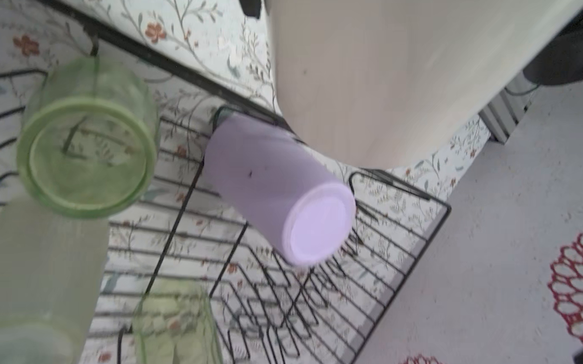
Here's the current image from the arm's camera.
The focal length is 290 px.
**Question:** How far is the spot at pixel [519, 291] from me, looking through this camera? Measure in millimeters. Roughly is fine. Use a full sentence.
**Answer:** Looking through the camera, the spot at pixel [519, 291] is about 550 millimetres away.

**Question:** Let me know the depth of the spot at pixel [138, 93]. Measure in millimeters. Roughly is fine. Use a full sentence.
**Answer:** In camera coordinates, the spot at pixel [138, 93] has a depth of 162 millimetres.

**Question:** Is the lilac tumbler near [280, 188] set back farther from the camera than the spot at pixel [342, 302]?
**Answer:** no

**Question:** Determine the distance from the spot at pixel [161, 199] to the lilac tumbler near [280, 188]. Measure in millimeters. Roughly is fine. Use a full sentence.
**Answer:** The direct distance between the spot at pixel [161, 199] and the lilac tumbler near [280, 188] works out to 167 millimetres.

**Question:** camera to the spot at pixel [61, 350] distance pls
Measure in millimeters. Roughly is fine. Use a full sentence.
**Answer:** The spot at pixel [61, 350] has a depth from the camera of 151 millimetres.

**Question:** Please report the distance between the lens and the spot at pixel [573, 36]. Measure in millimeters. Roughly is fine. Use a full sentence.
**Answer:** Looking through the camera, the spot at pixel [573, 36] is about 286 millimetres away.

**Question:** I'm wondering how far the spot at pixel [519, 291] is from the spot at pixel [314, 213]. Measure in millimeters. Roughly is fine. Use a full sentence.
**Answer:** As the crow flies, the spot at pixel [314, 213] to the spot at pixel [519, 291] is 561 millimetres.

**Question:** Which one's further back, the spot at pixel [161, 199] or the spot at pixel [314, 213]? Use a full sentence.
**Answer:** Of the spot at pixel [161, 199] and the spot at pixel [314, 213], the more distant from the viewpoint is the spot at pixel [161, 199].

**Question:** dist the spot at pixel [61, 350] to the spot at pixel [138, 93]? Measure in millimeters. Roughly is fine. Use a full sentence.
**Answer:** The 3D distance between the spot at pixel [61, 350] and the spot at pixel [138, 93] comes to 139 millimetres.

